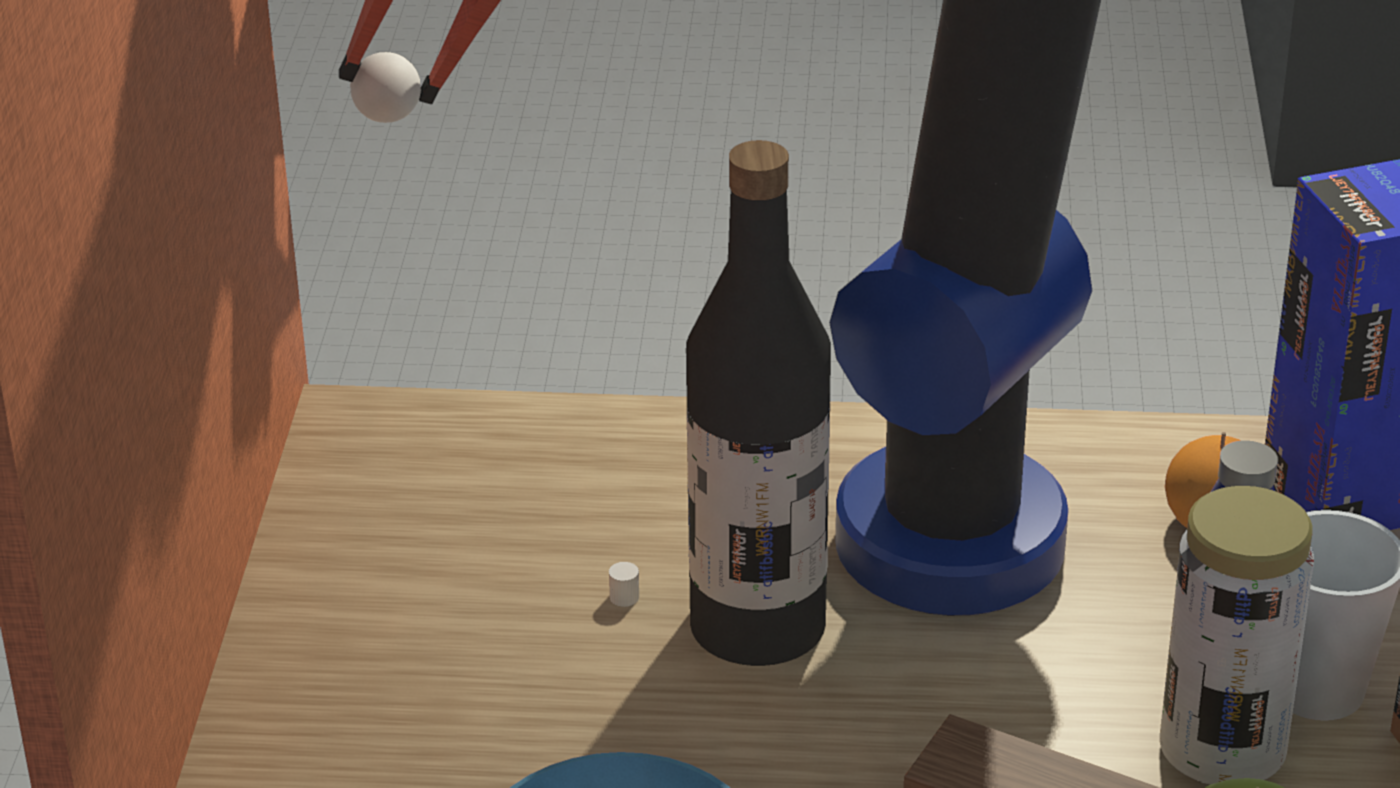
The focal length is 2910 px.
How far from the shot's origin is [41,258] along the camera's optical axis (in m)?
1.248

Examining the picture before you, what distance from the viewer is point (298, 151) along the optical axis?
3356 millimetres

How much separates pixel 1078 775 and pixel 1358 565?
0.210m

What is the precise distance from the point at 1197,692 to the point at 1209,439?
23.3 cm

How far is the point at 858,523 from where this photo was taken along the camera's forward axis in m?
1.641

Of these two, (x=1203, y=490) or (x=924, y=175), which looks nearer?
(x=924, y=175)

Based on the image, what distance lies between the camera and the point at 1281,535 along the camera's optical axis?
4.710 feet

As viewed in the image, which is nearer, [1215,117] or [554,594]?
[554,594]

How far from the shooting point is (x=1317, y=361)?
1633mm

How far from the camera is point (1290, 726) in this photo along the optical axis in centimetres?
151.2

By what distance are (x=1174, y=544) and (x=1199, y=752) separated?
0.207m

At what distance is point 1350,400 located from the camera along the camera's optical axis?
1619 millimetres

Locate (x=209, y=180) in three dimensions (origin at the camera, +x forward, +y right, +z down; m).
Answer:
(1.550, -0.261, -0.114)

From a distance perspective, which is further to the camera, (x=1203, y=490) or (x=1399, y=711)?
(x=1203, y=490)

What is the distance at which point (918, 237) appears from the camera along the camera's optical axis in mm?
1530

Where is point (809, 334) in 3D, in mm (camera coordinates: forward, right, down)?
(1495, 56, -31)

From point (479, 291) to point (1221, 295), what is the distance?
0.789 meters
